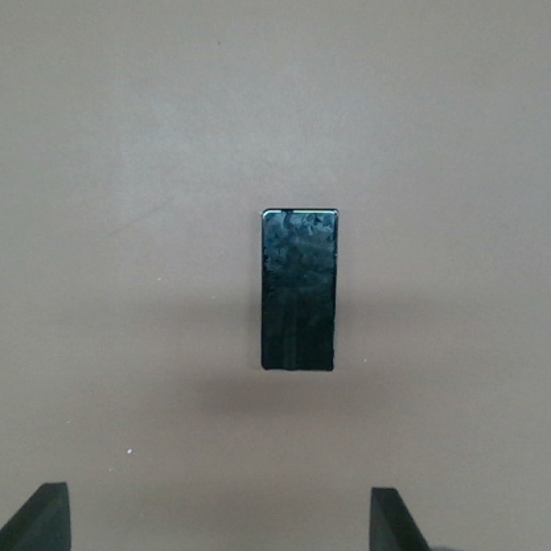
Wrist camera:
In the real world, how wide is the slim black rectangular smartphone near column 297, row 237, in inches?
about 2.7 in

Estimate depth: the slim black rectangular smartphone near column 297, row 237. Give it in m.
about 0.481 m

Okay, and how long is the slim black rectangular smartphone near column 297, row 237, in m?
about 0.153 m

